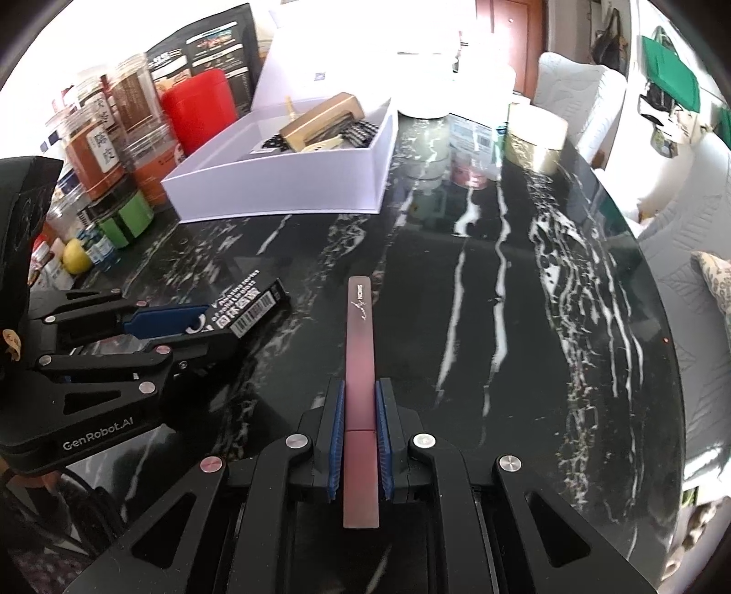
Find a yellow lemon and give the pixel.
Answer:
(75, 256)

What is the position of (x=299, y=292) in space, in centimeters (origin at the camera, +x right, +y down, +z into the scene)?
(-3.9, -1.3, 18.1)

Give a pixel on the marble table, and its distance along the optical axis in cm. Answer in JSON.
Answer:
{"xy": [525, 320], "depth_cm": 15.2}

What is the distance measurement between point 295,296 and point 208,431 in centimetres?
10.1

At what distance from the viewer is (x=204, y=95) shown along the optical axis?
0.244m

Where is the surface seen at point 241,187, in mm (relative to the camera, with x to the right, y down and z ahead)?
(-105, -111, 217)

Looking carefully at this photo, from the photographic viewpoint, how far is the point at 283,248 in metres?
0.209

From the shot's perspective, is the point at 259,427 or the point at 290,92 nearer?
the point at 259,427

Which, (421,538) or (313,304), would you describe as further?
(313,304)

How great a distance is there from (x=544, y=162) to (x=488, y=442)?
36.0 cm

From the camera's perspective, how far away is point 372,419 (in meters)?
0.108

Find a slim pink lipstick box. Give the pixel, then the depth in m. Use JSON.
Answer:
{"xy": [360, 347], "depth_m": 0.129}

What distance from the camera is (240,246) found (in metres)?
0.219

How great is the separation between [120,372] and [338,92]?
1.338 feet

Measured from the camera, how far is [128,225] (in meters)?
0.240

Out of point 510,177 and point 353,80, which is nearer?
point 510,177

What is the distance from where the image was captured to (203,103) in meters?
0.251

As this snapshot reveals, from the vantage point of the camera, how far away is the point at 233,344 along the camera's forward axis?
147 millimetres

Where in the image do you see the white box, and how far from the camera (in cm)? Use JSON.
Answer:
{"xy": [283, 182], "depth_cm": 20.9}

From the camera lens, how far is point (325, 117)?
271 millimetres
